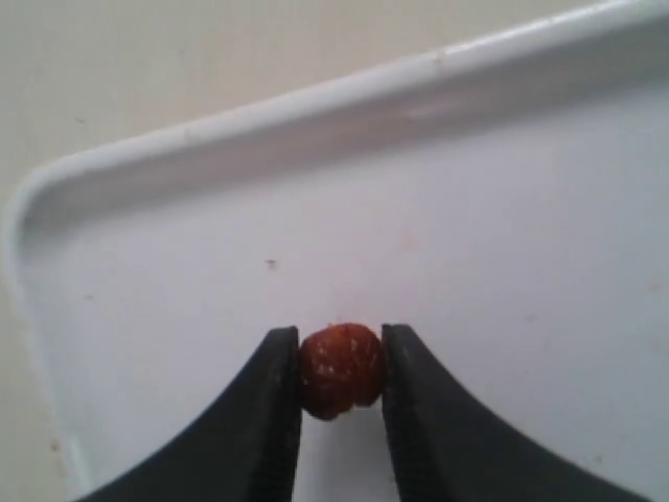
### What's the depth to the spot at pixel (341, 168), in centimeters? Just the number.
13.5

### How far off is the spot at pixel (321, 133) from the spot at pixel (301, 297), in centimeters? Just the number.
4.6

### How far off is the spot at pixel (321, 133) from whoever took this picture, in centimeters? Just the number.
13.2

